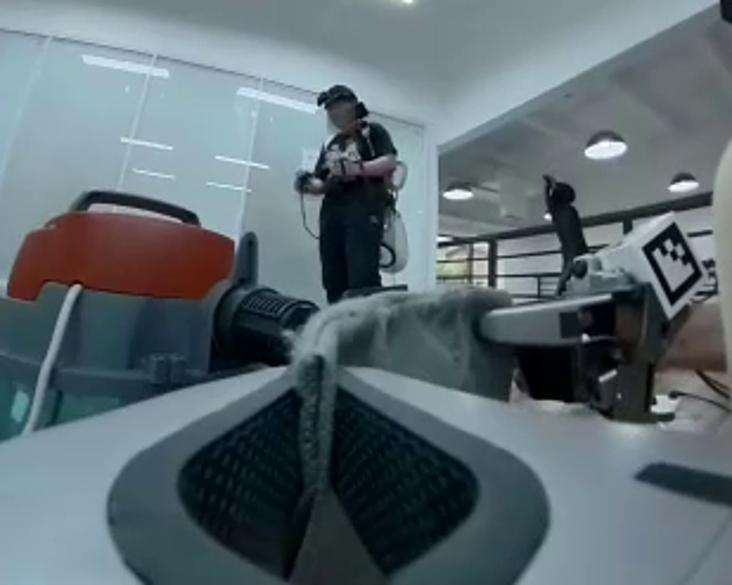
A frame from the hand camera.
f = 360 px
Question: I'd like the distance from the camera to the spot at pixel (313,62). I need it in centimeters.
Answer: Around 337 cm.

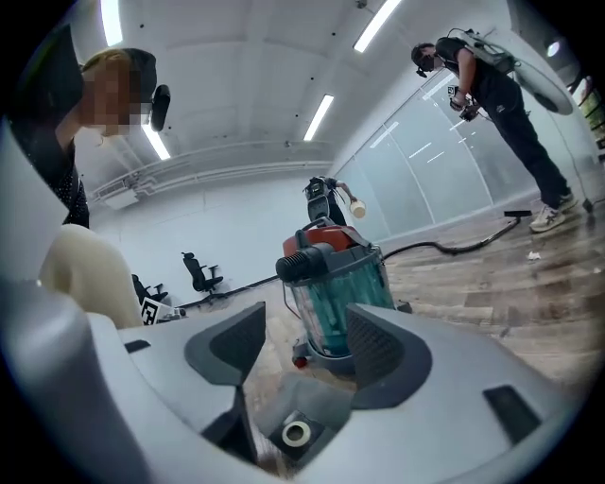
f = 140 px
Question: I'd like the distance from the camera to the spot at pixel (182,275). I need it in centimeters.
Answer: Around 272 cm.

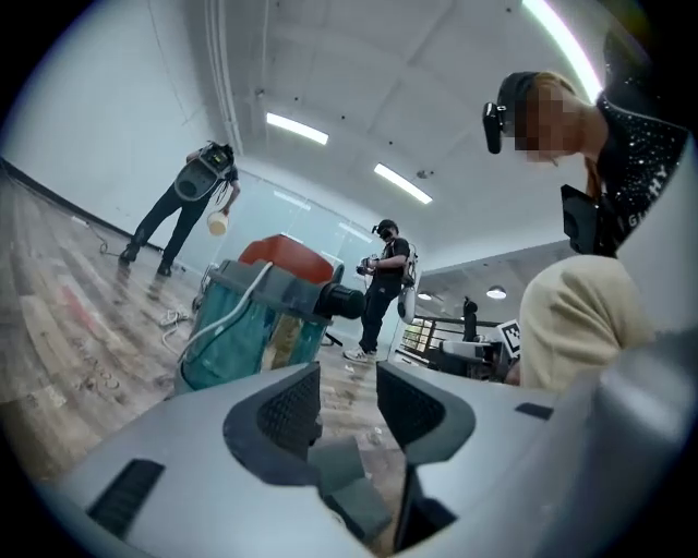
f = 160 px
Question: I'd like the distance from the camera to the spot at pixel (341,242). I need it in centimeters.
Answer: Around 361 cm.

